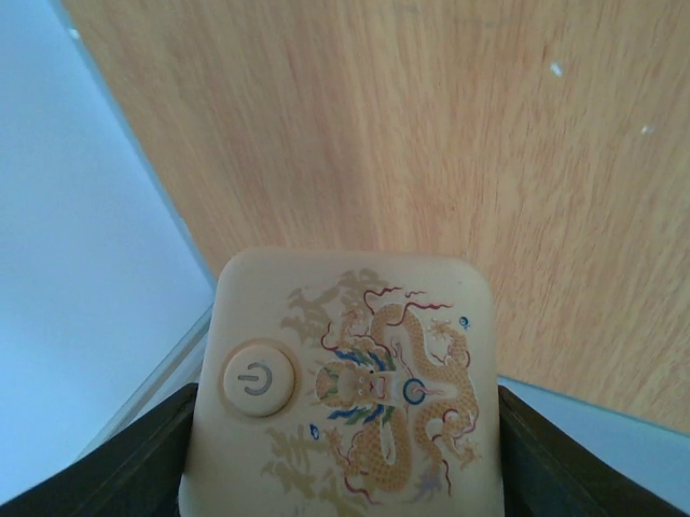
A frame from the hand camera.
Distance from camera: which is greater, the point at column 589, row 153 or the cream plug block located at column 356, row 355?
The point at column 589, row 153
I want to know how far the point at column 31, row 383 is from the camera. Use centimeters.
Around 28.0 centimeters
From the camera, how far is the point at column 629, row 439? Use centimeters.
Around 24.9 centimeters
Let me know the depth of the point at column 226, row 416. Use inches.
Around 3.1 inches
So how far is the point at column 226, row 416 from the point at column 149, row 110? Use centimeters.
Around 22.5 centimeters
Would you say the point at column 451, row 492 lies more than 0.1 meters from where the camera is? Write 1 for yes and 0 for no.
0
